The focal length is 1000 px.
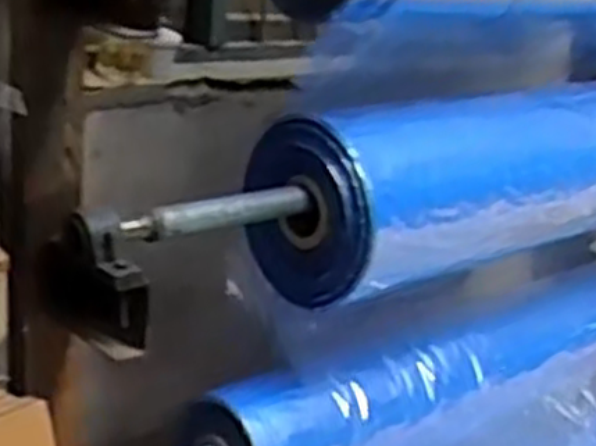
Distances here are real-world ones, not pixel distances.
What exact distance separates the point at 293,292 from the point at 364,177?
0.817 feet

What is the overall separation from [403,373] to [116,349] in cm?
58.0

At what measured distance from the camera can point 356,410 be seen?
5.071ft

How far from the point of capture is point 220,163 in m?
1.884

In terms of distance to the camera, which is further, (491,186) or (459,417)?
(459,417)

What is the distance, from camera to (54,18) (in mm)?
1203

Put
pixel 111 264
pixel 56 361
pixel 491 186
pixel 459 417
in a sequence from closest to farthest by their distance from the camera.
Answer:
pixel 111 264 → pixel 56 361 → pixel 491 186 → pixel 459 417

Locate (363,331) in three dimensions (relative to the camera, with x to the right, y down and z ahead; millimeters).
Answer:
(114, 190, 1742)

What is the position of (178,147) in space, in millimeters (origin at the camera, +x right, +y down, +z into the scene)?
(-217, -136, 1853)

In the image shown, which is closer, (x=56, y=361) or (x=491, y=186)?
(x=56, y=361)

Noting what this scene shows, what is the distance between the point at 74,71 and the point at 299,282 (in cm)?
47.0

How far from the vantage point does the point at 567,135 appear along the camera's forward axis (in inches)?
64.81

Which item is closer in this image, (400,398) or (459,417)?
(400,398)

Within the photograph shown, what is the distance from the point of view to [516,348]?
181.0 centimetres

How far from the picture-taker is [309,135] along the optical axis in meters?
1.426

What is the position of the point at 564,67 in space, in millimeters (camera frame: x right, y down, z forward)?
(593, -346, 2214)

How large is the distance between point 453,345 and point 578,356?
43.8cm

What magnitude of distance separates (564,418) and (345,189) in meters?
1.065

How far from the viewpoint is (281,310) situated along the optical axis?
5.184ft

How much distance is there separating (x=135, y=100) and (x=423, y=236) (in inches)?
22.37

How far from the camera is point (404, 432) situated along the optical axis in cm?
161.1

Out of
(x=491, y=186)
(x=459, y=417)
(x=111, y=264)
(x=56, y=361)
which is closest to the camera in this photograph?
(x=111, y=264)

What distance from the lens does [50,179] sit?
126.6cm
